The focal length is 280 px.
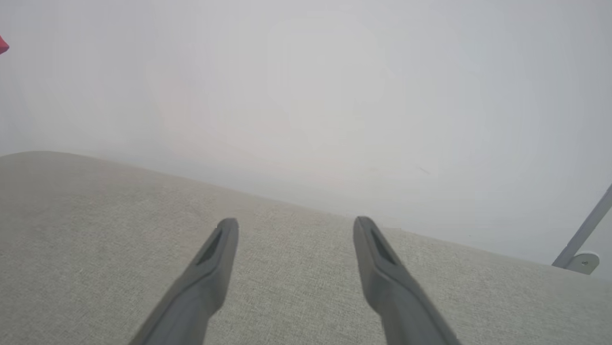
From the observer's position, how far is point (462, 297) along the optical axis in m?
0.263

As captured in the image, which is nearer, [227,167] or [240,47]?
[240,47]

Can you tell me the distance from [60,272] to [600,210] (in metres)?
0.684

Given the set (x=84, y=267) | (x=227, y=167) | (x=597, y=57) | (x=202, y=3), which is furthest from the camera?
(x=227, y=167)

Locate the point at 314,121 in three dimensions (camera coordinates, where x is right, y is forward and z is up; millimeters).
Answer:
(13, 460, 81)

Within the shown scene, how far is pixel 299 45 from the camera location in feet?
1.362

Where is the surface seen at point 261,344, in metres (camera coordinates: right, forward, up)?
(-0.033, 0.202, -0.125)

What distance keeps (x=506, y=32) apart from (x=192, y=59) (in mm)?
443

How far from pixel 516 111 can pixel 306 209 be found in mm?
309

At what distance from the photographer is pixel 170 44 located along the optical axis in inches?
17.97

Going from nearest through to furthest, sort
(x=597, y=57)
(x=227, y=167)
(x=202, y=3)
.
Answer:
1. (x=597, y=57)
2. (x=202, y=3)
3. (x=227, y=167)

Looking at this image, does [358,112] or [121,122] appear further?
[121,122]

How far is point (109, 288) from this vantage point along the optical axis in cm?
22.8

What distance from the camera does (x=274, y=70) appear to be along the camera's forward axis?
43.8cm

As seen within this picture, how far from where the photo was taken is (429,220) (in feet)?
1.608

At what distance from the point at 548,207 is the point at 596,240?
102 mm

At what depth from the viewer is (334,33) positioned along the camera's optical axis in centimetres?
39.8

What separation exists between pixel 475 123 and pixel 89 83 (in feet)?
2.221

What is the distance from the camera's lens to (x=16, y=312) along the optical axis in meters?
0.203

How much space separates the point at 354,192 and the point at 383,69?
203 millimetres

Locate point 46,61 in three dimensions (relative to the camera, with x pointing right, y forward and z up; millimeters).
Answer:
(-517, 527, 222)

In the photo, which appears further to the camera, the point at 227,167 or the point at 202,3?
the point at 227,167

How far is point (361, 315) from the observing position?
0.764ft
